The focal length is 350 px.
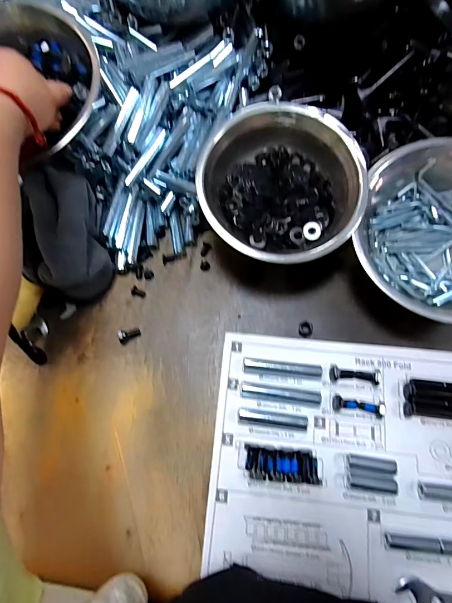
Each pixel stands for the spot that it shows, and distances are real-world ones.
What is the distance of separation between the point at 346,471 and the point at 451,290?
0.239 meters

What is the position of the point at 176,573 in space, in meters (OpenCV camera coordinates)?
(-0.049, 0.273, 0.351)

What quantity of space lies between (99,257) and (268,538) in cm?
35.7

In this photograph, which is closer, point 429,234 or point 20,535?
point 20,535

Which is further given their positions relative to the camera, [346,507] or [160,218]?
[160,218]

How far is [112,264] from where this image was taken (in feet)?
1.459

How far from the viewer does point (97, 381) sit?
418mm

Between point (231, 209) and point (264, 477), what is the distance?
30.3cm

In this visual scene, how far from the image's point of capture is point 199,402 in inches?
15.78

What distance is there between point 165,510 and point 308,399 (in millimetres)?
194

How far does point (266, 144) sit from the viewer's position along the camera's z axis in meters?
0.451

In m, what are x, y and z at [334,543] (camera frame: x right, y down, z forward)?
(0.109, 0.242, 0.351)

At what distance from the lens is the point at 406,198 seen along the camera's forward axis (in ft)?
1.455

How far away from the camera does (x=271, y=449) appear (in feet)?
1.220

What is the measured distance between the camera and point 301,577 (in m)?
0.343

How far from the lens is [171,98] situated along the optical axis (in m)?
0.450

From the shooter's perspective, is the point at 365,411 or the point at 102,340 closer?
the point at 365,411

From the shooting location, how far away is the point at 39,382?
1.381 feet

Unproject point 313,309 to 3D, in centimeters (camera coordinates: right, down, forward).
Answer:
(10.9, 1.0, 43.6)

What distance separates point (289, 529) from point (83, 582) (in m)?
0.214

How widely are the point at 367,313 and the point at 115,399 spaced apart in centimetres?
32.0
